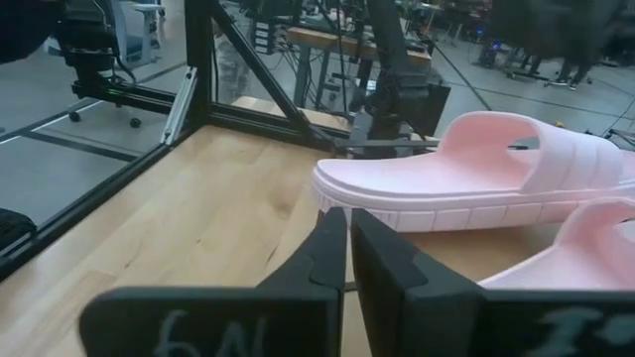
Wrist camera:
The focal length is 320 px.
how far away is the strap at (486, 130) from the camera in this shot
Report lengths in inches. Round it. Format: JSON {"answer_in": 10}
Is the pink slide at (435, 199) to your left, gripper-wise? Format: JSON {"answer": false}
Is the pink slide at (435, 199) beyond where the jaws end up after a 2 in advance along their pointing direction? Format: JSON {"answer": true}
